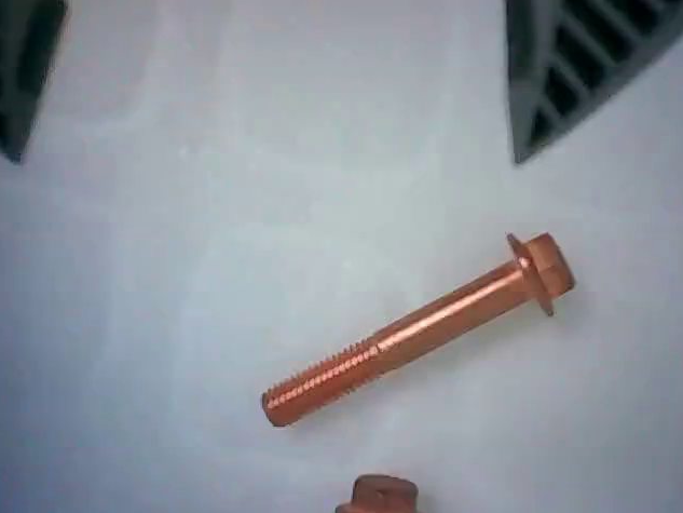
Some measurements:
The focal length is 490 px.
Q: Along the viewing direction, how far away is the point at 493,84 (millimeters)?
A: about 237mm
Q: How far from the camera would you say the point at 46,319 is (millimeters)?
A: about 243mm
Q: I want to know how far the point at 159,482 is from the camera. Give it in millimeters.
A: about 256mm
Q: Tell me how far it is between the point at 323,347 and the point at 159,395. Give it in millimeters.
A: about 87mm
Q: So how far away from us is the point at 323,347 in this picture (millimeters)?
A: about 250mm
